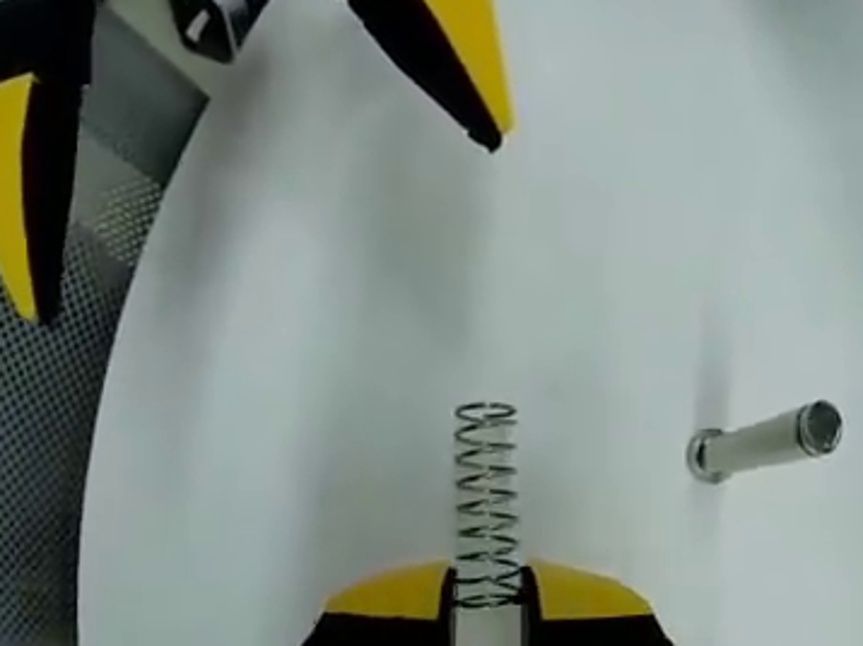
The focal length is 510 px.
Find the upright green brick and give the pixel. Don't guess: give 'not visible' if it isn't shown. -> not visible
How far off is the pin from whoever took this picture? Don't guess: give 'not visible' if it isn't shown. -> about 4.0 inches
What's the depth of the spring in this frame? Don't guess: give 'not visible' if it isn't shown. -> about 5.5 inches
